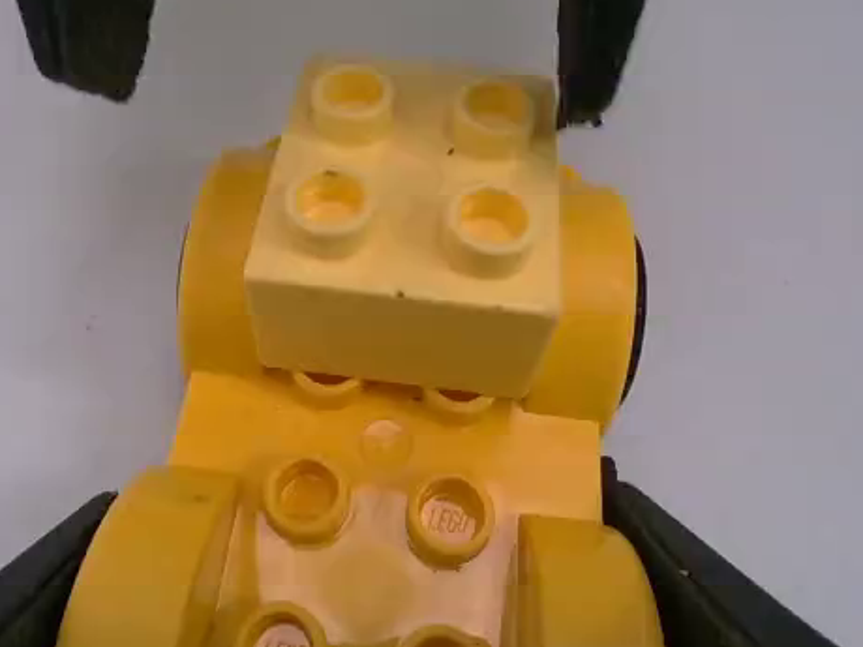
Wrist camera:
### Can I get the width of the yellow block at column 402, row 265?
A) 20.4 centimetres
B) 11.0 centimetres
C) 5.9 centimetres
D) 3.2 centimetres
D

